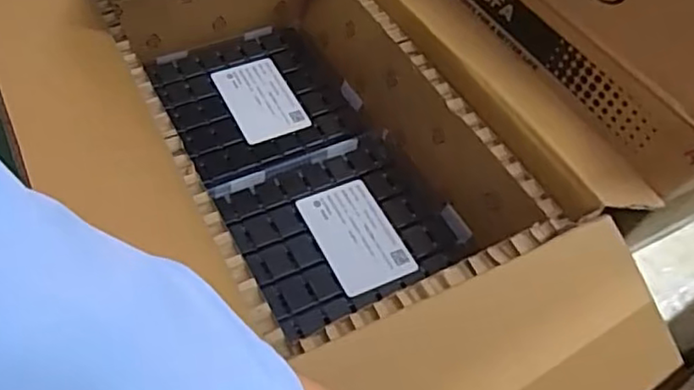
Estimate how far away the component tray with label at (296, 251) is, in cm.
57.1
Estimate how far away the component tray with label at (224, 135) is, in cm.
66.3
